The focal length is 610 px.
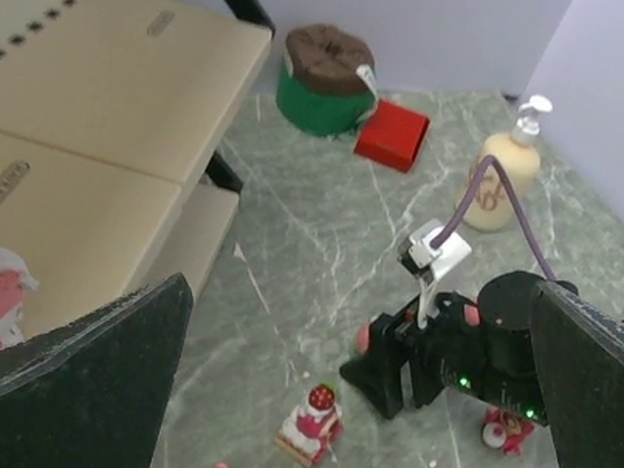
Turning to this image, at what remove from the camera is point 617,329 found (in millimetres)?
103

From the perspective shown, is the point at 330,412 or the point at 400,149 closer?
the point at 330,412

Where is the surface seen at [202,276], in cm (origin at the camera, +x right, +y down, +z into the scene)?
(-10.7, 4.2, 61.6)

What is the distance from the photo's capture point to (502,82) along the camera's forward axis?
42.45 inches

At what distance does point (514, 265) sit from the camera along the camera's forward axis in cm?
76.3

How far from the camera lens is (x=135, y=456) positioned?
12.5 cm

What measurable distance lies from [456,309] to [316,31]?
479mm

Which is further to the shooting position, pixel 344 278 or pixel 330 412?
pixel 344 278

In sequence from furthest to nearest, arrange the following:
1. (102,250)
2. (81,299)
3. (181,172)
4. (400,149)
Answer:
(400,149) → (181,172) → (102,250) → (81,299)

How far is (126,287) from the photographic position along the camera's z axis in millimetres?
331

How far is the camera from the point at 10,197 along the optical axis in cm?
35.7

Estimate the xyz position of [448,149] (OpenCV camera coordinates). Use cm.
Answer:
(21.0, -13.0, 91.5)

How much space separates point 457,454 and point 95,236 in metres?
0.39

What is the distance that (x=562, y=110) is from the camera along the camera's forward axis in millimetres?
1031

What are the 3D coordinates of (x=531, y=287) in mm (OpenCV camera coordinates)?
(157, 38, 418)

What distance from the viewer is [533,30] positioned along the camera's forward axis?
1002 millimetres

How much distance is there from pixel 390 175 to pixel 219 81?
40.0cm

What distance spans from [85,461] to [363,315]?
21.91 inches

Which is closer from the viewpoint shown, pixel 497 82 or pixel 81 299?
pixel 81 299

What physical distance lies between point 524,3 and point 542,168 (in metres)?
0.27

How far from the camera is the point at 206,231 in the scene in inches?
25.85

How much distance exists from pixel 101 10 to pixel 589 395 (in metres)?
0.52

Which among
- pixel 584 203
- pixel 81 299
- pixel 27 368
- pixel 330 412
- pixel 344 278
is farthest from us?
pixel 584 203
